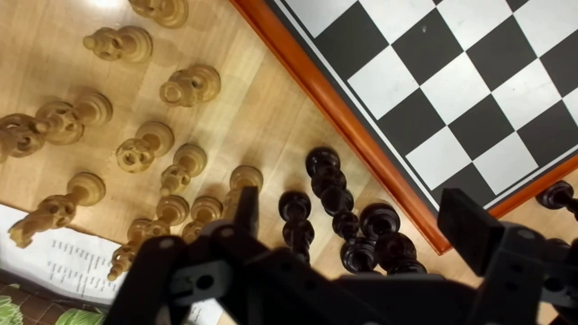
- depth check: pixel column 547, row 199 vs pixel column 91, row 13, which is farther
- Between pixel column 547, row 199 and pixel column 91, row 13, the more distant from the lens is pixel column 547, row 199.
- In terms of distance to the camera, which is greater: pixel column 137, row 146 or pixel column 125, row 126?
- Between pixel column 137, row 146 and pixel column 125, row 126, the greater distance from the camera belongs to pixel column 125, row 126.
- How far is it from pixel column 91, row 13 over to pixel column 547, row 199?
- Pixel column 91, row 13 and pixel column 547, row 199 sit about 410mm from each other.
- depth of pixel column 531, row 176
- The z-distance from the camera to pixel column 531, row 176 is 278mm.
